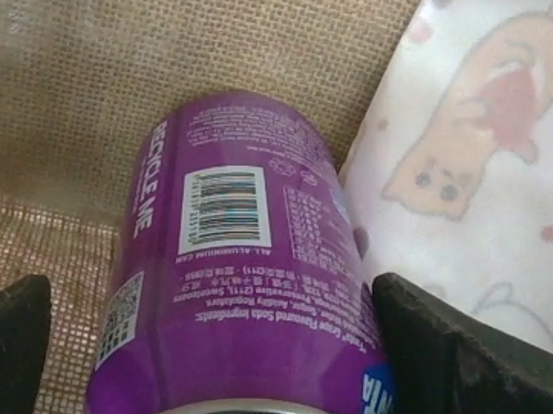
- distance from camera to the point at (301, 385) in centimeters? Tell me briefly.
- About 11 cm from the camera.
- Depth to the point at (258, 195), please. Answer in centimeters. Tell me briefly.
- 14 cm or so.
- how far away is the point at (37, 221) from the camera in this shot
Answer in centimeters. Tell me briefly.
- 21 cm, roughly.
